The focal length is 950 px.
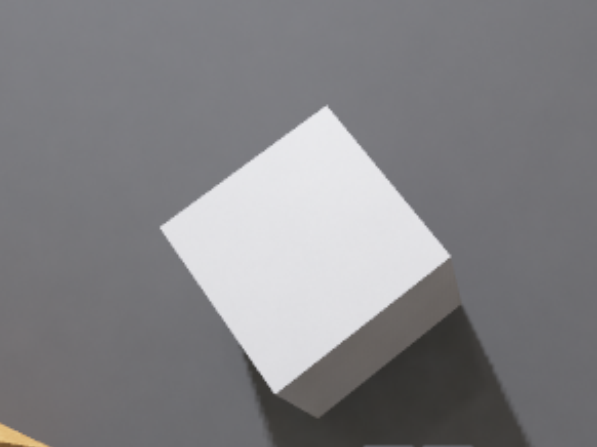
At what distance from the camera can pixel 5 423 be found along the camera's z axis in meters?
0.26

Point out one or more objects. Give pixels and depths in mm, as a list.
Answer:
- block (316,263): 205 mm

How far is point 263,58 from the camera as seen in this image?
0.27m

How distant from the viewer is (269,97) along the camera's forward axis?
0.886 ft

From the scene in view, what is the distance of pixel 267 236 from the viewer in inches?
8.22

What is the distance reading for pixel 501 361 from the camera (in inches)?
9.24
